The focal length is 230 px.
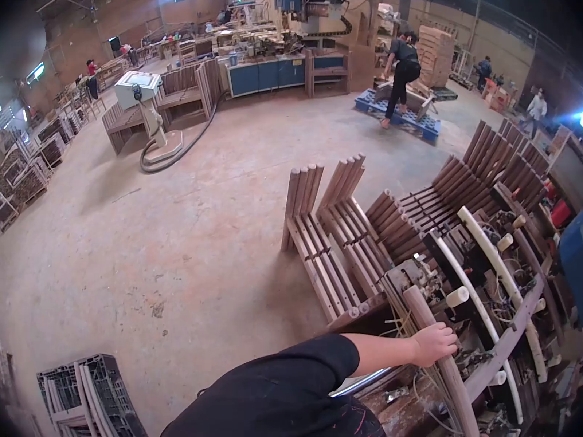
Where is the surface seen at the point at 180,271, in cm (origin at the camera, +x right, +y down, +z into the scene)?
(-78.1, 37.3, 140.8)

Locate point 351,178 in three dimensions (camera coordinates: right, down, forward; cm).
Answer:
(31.0, -20.9, 113.1)

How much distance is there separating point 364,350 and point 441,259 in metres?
0.44

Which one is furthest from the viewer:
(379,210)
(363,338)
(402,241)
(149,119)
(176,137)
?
(176,137)

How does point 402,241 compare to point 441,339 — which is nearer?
point 441,339

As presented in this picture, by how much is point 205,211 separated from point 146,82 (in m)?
1.34

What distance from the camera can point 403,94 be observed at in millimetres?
2330

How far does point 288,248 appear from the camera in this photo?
1.45m

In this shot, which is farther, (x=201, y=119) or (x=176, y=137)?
(x=201, y=119)

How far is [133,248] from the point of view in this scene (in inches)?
57.21

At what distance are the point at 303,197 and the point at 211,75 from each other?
100.27 inches

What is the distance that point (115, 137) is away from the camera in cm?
203.3

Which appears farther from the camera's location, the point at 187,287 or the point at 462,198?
the point at 187,287

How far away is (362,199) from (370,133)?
95.7 centimetres

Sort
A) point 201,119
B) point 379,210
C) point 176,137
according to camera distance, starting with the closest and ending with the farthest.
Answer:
1. point 379,210
2. point 176,137
3. point 201,119

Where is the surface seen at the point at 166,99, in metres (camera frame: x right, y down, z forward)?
(-1.562, -1.494, 2.199)

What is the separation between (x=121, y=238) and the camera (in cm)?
148.6

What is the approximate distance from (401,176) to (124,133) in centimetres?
333.8

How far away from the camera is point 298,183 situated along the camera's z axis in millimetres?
1013

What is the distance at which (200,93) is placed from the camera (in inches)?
89.04

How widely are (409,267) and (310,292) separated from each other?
2.708ft

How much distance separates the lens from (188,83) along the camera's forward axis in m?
2.36

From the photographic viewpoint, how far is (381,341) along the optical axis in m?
0.35
